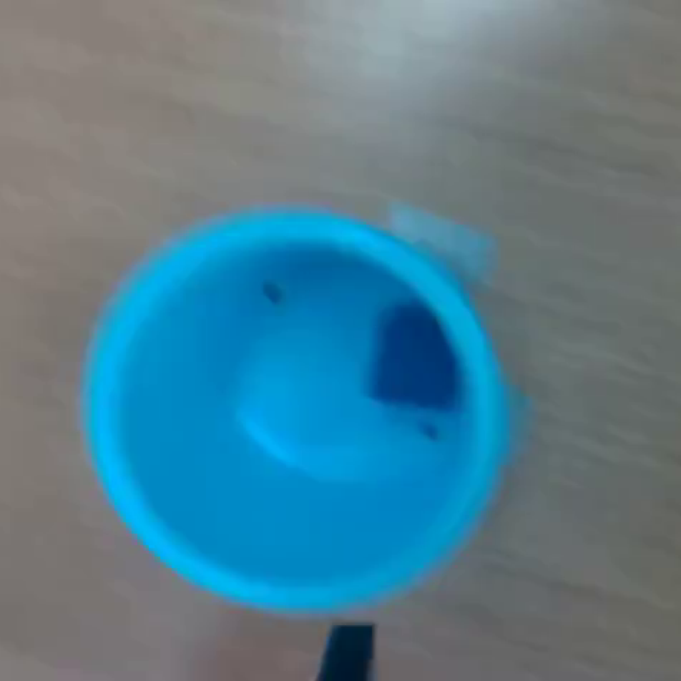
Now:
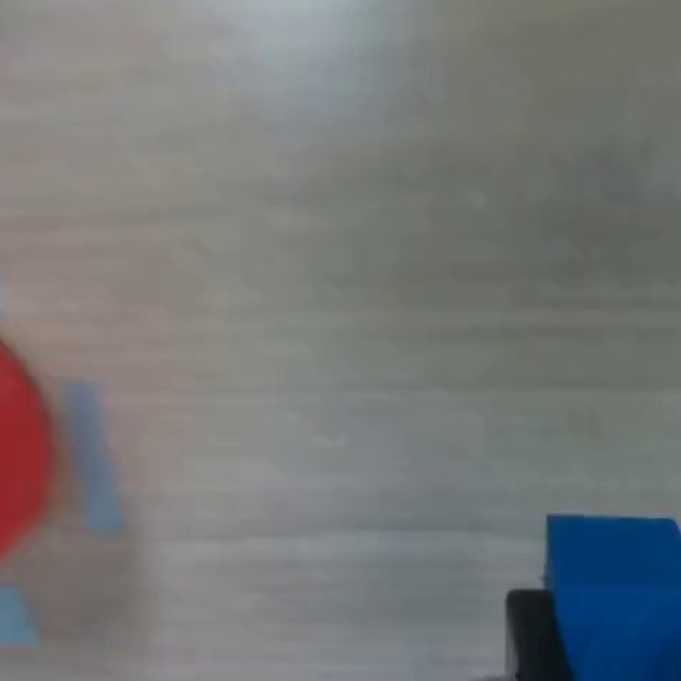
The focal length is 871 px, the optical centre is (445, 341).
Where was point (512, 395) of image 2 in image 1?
out of view
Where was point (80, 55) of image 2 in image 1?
[496, 642]
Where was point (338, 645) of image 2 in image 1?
out of view
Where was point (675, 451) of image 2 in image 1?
out of view
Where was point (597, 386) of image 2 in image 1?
out of view
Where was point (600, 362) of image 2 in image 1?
out of view
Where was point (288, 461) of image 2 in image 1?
out of view
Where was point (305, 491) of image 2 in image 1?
out of view
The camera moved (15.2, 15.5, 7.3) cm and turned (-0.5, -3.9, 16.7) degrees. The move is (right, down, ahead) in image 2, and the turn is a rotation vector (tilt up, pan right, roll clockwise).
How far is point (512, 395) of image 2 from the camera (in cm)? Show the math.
Match in image 1: out of view, so can't triangulate
Depth by eye ≈ 22.7 cm
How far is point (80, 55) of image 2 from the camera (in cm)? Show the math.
Match in image 1: (496, 642)
Lens distortion: small
Corrected for the turn = (496, 642) rotated by (0.5, 3.9, -16.7) degrees = (639, 600)
Shift in x = 639 - 80 = 559 px
Pixels from centre = 639 - 445 = 194 px
Depth = (focal length * move right - pixels from centre * move ahead) / shift = (871 * 15.2 - 194 * 7.3) / 559 = (13239.2 - 1416.2) / 559 = 11823 / 559 = 21.2 cm
